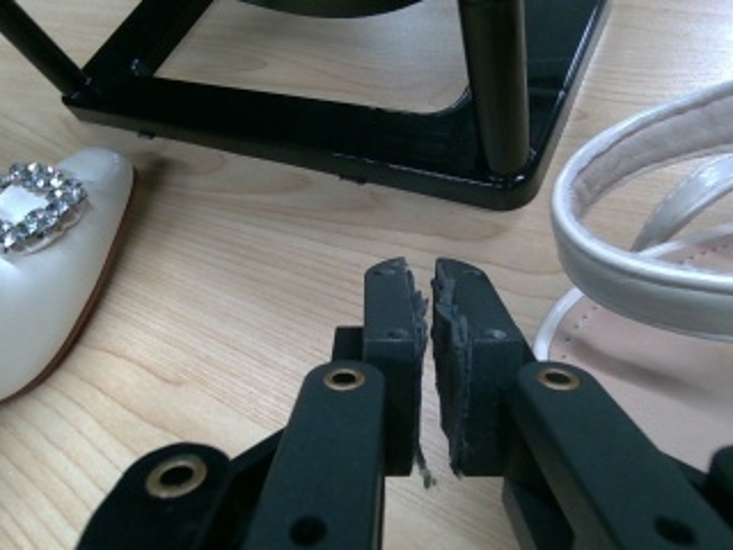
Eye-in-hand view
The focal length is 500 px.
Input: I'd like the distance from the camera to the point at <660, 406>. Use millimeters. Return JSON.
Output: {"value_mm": 115}
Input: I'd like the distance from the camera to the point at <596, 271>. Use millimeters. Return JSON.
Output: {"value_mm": 86}
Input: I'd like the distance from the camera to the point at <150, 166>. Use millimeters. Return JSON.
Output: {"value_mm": 252}
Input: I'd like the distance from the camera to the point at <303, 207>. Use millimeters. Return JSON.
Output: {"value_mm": 207}
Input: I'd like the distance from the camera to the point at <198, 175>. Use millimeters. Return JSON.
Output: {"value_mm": 237}
